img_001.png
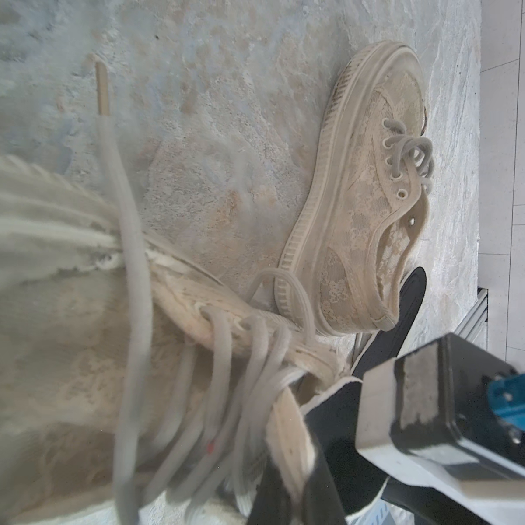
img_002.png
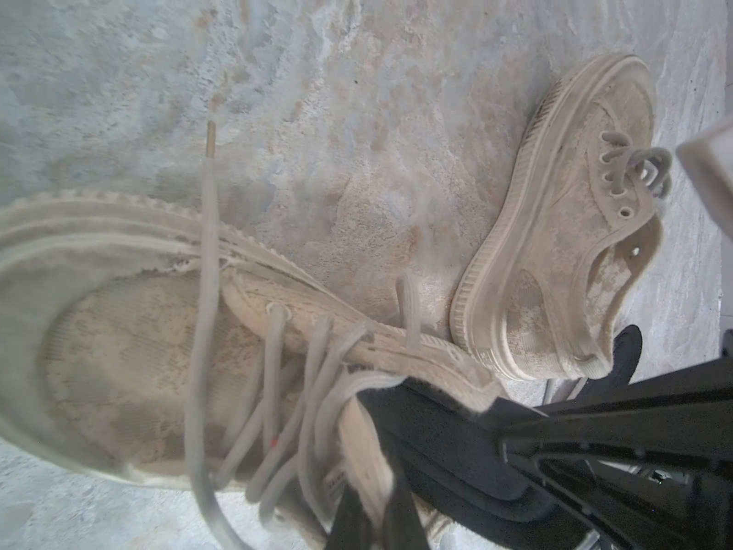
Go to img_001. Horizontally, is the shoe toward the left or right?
right
